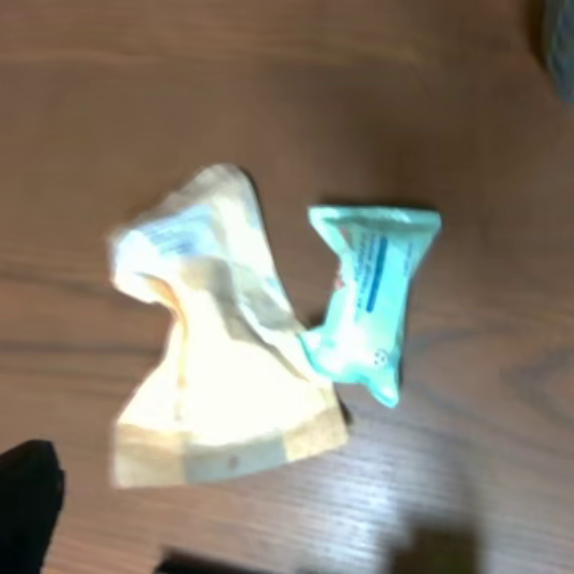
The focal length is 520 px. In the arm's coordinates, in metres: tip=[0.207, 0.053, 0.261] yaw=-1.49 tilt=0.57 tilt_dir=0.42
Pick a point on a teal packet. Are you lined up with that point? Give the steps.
Teal packet: pixel (378, 238)
Spot straight below the gripper: (374, 369)
Error right in the picture ≈ 0.004 m
Error up in the picture ≈ 0.084 m
Picture right, in the arm's axes = (cos(yaw), sin(yaw)) = (cos(-1.49), sin(-1.49)) = (0.081, -0.997)
Picture up, in the arm's axes = (-sin(yaw), cos(yaw)) = (0.997, 0.081)
Move = error right * picture right + error up * picture up = 0.004 * (0.081, -0.997) + 0.084 * (0.997, 0.081) = (0.084, 0.003) m
Goal = tip + move = (0.207, 0.053) + (0.084, 0.003) = (0.291, 0.056) m
Length of the move = sqrt(0.084^2 + 0.003^2) = 0.084 m
Lined up (within 0.02 m)? 0.084 >= 0.02, so no
